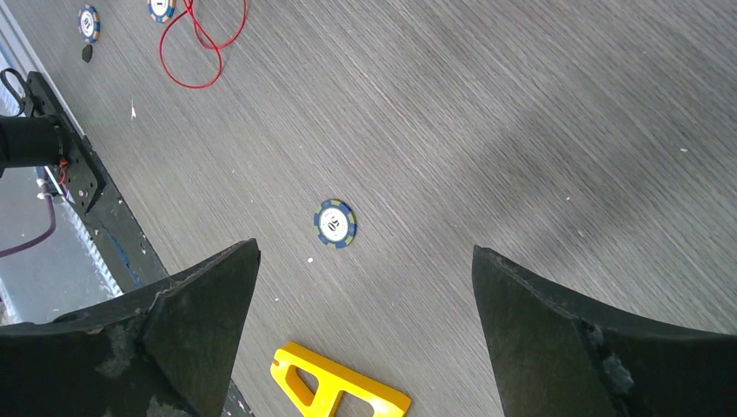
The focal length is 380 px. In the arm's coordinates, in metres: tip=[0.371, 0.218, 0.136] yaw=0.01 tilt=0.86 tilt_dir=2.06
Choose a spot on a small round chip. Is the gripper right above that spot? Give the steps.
Small round chip: at (334, 221)
Where the gripper would land: (451, 211)
Gap right in the image ≈ -0.095 m
Gap up in the image ≈ -0.015 m
Image right, in the arm's axes = (cos(yaw), sin(yaw)) = (cos(0.01), sin(0.01)) = (1.000, 0.010)
Image up, in the arm's axes = (-sin(yaw), cos(yaw)) = (-0.010, 1.000)
Move = gap right · image right + gap up · image up = -0.095 · (1.000, 0.010) + (-0.015) · (-0.010, 1.000) = (-0.095, -0.016) m
New position = tip + move = (0.371, 0.218) + (-0.095, -0.016) = (0.276, 0.202) m
Length of the move = √((-0.095)² + (-0.016)²) = 0.096 m
Lined up (within 0.02 m)? 0.096 ≥ 0.02, so no
